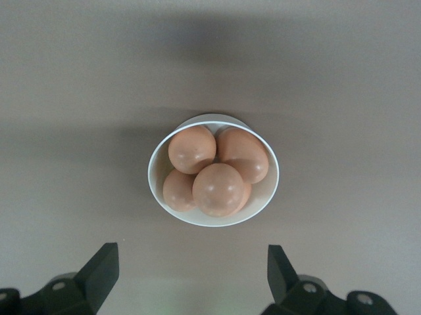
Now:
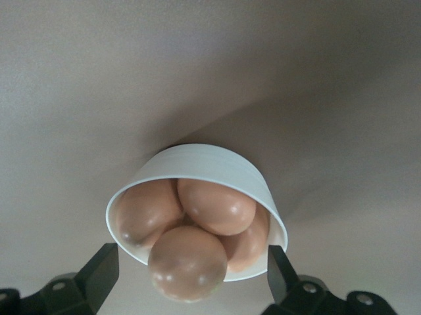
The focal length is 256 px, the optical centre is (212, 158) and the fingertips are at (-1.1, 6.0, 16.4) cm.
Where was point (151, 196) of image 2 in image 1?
[200, 133]
